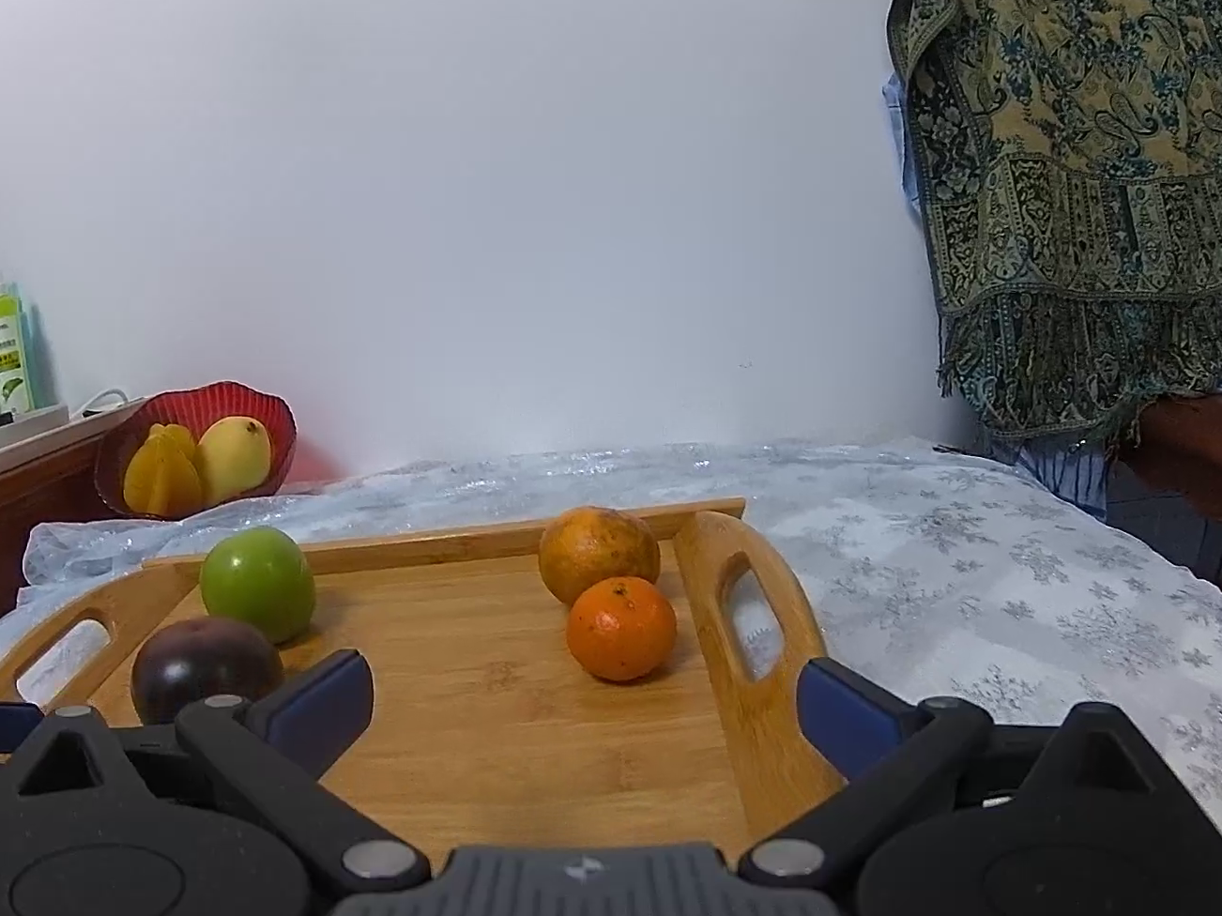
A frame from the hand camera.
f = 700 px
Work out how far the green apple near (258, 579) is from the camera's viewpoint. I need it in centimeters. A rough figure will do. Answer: 30 centimeters
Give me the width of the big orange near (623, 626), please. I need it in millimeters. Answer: 41 millimeters
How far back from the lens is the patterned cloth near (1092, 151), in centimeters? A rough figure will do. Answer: 55 centimeters
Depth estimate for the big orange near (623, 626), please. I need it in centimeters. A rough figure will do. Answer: 26 centimeters
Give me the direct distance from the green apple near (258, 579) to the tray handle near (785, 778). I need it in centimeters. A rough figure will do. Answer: 25 centimeters
